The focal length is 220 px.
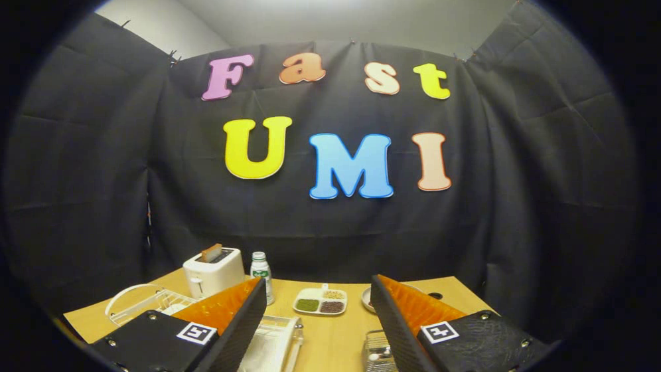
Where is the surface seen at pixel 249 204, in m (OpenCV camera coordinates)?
(-0.340, 0.090, 0.870)

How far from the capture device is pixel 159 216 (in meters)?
0.83

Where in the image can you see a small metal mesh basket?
(377, 353)

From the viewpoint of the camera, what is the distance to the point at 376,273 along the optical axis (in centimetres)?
84.9

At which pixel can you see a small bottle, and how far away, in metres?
(261,272), 0.506 metres

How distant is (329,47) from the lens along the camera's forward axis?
39.51 inches

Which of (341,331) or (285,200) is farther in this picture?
(285,200)

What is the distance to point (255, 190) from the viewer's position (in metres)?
0.88

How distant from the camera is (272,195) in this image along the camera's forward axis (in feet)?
2.89

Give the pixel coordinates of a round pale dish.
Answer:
(367, 299)

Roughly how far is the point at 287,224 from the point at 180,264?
60.9 cm

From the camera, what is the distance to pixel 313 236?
2.838ft

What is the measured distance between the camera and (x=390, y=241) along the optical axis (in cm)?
87.0

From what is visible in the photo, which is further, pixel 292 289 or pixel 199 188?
pixel 199 188

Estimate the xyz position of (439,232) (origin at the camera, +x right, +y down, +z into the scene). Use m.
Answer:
(0.493, 0.237, 0.877)

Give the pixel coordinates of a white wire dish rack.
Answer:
[141, 302]

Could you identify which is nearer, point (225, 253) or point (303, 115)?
point (225, 253)

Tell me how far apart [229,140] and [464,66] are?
1510mm

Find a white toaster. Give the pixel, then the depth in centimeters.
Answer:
[214, 271], 44.7 centimeters

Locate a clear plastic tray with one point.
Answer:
[272,355]

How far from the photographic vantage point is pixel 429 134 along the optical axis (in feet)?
3.12

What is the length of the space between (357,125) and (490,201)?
0.79 meters

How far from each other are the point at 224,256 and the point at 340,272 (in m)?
0.49
